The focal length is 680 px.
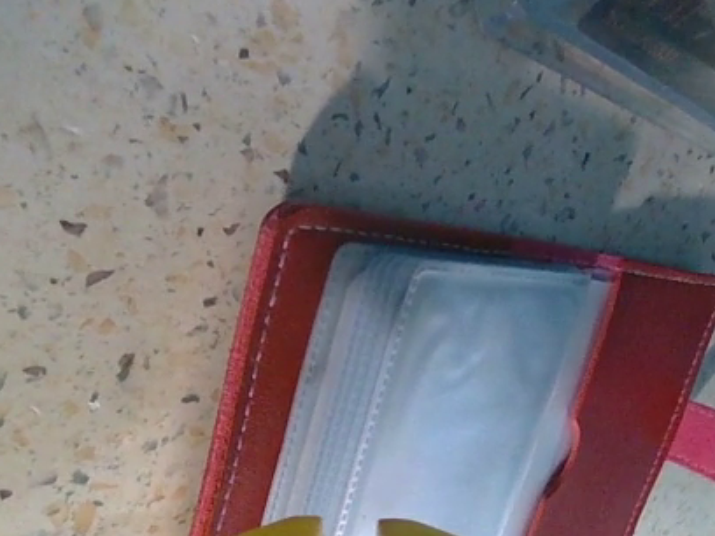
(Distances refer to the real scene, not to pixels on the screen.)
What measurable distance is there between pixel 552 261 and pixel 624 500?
0.340 ft

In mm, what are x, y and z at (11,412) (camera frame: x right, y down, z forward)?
(-45, 19, 87)

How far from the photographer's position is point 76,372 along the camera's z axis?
0.091 m

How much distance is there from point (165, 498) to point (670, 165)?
141 millimetres

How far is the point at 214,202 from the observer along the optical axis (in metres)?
0.096

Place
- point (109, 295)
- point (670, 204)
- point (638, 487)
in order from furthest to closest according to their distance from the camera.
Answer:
point (638, 487), point (670, 204), point (109, 295)

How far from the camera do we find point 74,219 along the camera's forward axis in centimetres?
8.5

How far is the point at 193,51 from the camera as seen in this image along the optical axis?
0.088 metres

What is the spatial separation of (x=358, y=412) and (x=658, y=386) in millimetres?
119

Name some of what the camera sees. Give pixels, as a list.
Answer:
- clear plastic tray (691, 6)

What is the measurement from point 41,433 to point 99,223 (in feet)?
0.098

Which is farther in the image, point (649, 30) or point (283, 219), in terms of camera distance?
point (649, 30)

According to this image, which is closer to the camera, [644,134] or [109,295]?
[109,295]

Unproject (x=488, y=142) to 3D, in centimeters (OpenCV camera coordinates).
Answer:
(2.4, -2.3, 12.8)

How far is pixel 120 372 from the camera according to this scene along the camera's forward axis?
0.311 ft

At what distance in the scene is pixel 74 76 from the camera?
3.13 inches

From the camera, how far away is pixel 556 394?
0.153 meters

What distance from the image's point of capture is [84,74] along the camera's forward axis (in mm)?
80
